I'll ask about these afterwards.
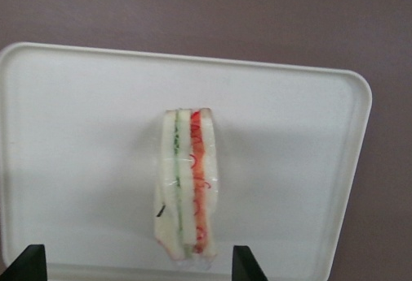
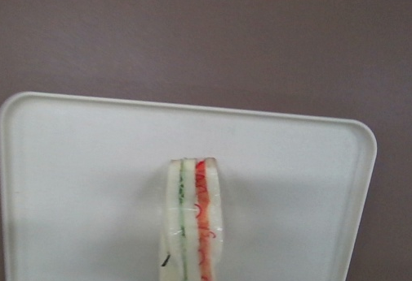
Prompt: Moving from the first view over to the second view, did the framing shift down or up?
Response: up

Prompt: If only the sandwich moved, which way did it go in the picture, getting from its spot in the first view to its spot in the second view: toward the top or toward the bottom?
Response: toward the bottom

